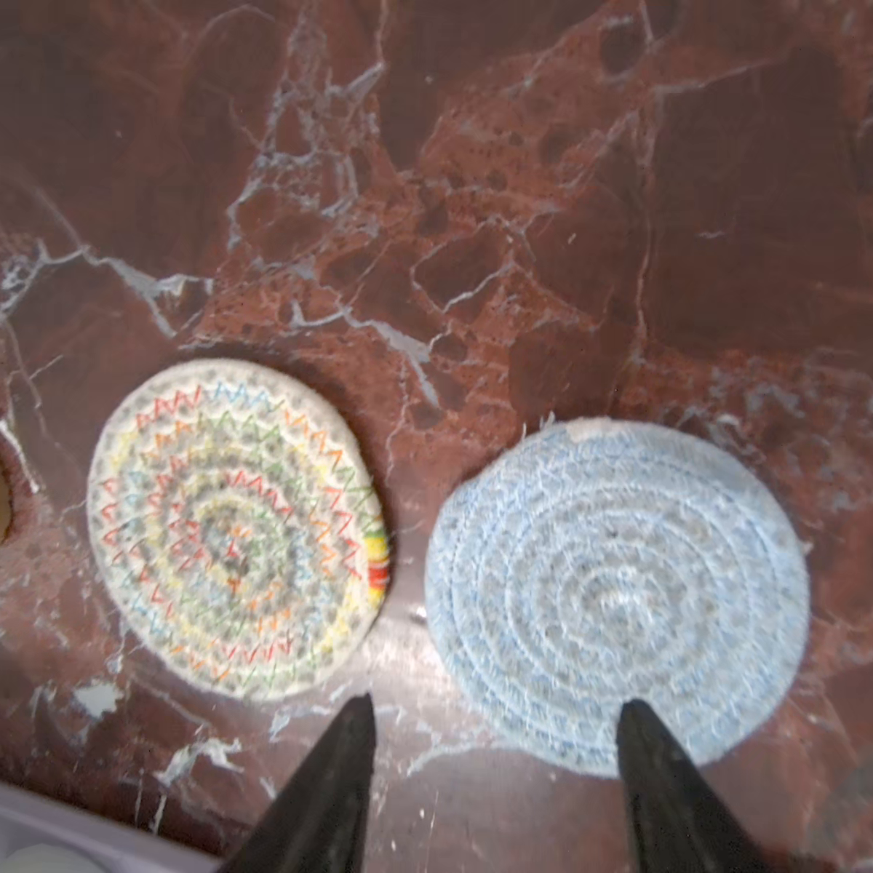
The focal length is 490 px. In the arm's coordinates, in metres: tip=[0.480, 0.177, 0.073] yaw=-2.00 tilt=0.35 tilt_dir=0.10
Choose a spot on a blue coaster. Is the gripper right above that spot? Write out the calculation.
Blue coaster: pixel (614, 597)
Where the gripper would land: (516, 588)
Gap right in the picture ≈ 0.028 m
Gap up in the picture ≈ -0.001 m
Picture right, in the arm's axes = (cos(yaw), sin(yaw)) = (cos(-2.00), sin(-2.00)) = (-0.416, -0.909)
Picture up, in the arm's axes = (-sin(yaw), cos(yaw)) = (0.909, -0.416)
Move = gap right × picture right + gap up × picture up = 0.028 × (-0.416, -0.909) + (-0.001) × (0.909, -0.416) = (-0.013, -0.025) m
New position = tip + move = (0.480, 0.177) + (-0.013, -0.025) = (0.467, 0.152) m
Distance to move = √((-0.013)² + (-0.025)²) = 0.028 m
Lined up (within 0.02 m)? 0.028 ≥ 0.02, so no
